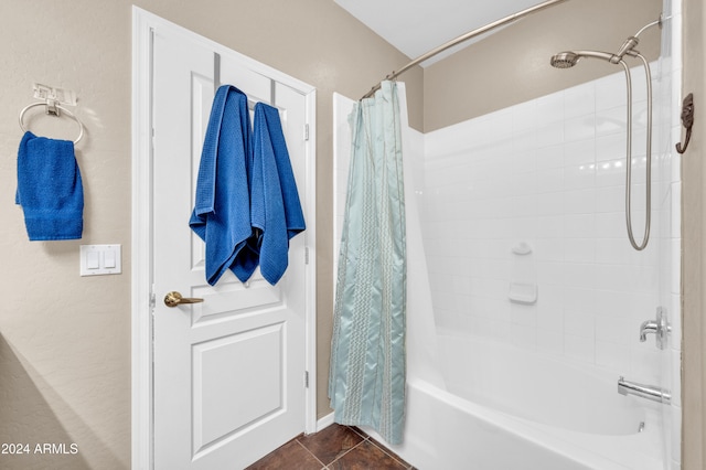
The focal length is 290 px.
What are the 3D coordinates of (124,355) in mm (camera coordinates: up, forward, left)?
(-455, 1104, 861)

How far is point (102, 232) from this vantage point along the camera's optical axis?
105cm

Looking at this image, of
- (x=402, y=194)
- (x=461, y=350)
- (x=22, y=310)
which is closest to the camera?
(x=22, y=310)

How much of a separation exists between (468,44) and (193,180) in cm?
214

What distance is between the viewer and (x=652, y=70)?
1.50 metres

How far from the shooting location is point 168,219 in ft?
3.92

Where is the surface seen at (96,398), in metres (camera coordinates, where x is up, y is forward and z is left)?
(-0.58, 1.05, 0.92)

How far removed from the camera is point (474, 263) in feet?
7.01

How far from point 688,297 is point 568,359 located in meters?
1.28

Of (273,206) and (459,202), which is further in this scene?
(459,202)

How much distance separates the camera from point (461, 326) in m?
2.20

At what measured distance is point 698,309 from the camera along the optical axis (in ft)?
1.95

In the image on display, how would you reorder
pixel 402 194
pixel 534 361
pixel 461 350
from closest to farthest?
pixel 402 194 → pixel 534 361 → pixel 461 350

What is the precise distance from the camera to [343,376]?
1.61 m

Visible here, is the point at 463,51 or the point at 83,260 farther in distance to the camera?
the point at 463,51

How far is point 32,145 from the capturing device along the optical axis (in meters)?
0.91

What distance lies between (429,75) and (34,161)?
99.4 inches

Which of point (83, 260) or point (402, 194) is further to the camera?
point (402, 194)

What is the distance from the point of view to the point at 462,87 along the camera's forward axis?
2250 millimetres

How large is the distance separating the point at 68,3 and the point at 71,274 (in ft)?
3.01

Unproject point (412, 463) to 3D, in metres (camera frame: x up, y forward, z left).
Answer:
(-1.12, 1.44, -0.29)

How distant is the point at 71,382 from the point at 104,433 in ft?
0.75

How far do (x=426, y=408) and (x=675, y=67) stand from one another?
58.1 inches
